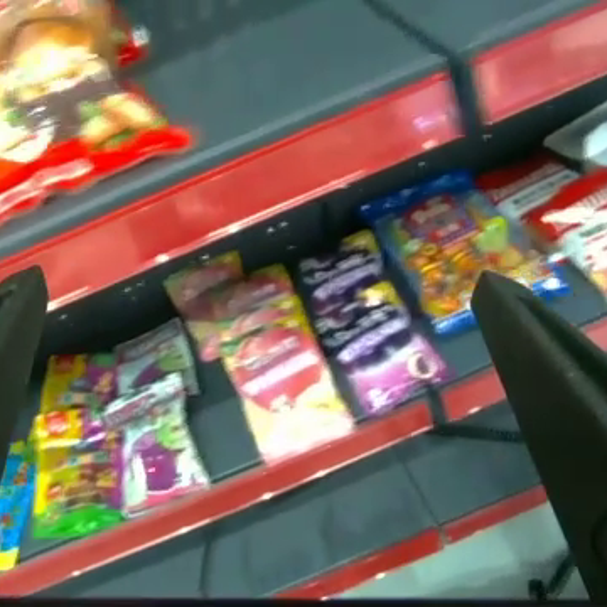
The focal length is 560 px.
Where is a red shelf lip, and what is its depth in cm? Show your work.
Position in the image: (403, 123)
Opposite edges: (52, 240), (77, 298)
Span in pixels = sqrt((77 - 52)^2 + (298 - 240)^2) = 63 px
Real span ≈ 3.7 cm
Distance from the camera = focal length * real span / span in pixels = 560 * 3.7 / 63 = 32.9 cm
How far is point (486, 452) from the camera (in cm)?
96.1
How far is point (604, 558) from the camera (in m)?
0.09
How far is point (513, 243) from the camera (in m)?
0.70
